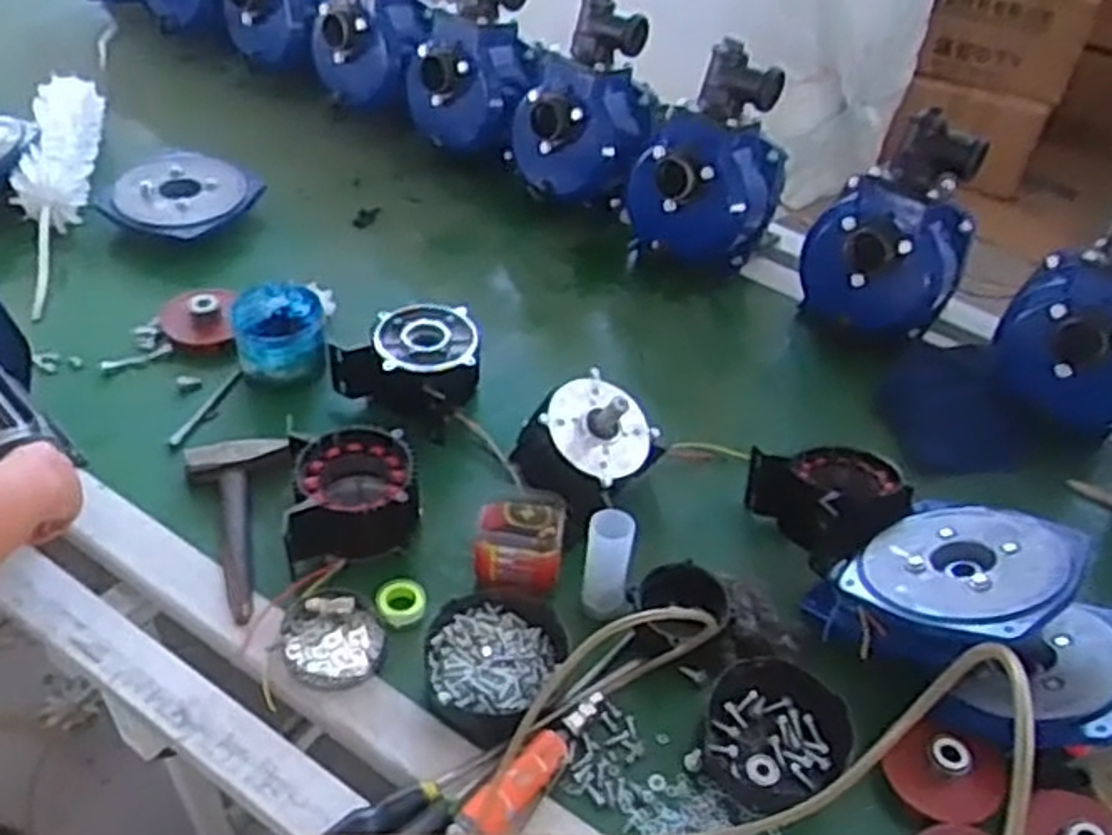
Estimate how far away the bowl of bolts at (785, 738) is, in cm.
98.9
